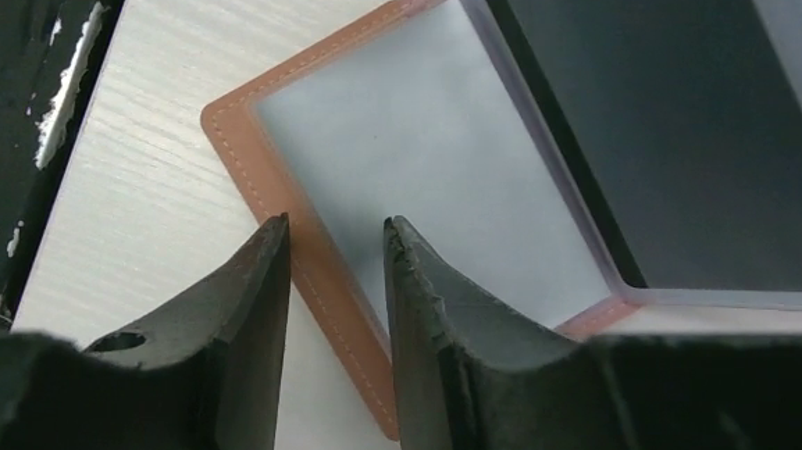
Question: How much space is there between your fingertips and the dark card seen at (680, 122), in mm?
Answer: 79 millimeters

